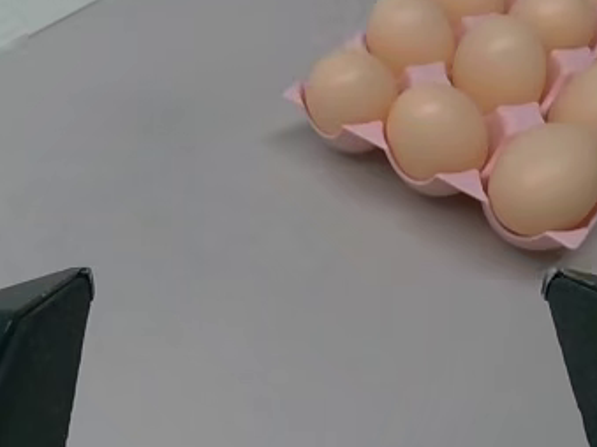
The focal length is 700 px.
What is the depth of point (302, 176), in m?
0.304
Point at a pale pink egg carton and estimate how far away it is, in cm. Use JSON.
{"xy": [509, 120], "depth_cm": 27.7}
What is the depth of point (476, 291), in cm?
26.3
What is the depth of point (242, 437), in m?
0.223
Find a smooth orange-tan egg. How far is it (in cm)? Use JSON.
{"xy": [435, 127], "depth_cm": 26.3}
